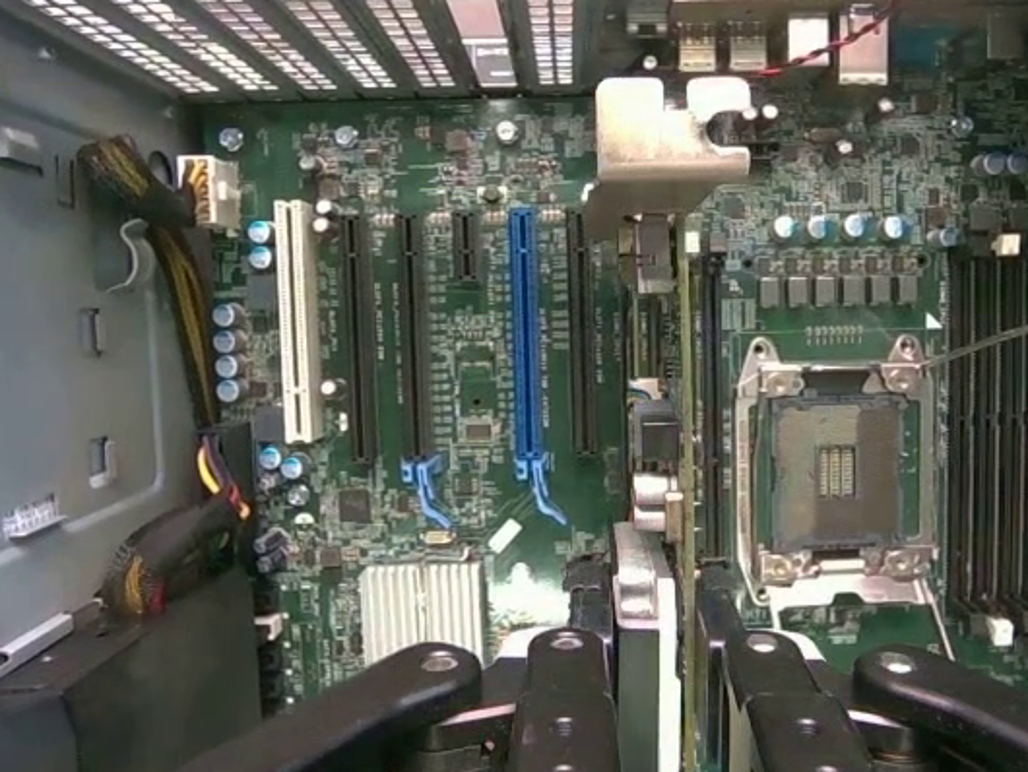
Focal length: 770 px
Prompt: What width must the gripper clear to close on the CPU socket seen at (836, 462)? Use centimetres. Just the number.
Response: 7.7

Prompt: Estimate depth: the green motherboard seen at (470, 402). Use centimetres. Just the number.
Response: 28.5

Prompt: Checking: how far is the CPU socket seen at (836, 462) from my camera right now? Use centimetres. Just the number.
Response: 29.0

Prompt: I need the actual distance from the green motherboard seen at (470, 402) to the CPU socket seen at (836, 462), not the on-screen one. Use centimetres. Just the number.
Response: 14.0

